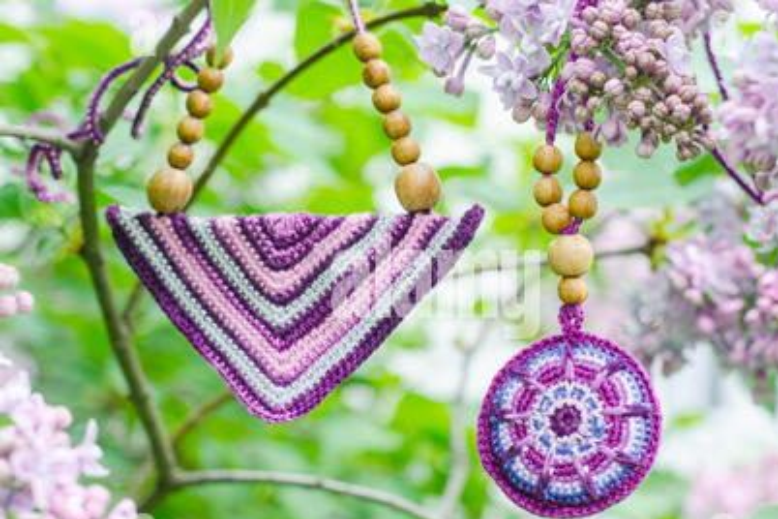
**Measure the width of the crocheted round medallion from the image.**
About 5.0 centimeters

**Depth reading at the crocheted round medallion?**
About 36.3 centimeters

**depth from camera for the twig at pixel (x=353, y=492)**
About 45.3 centimeters

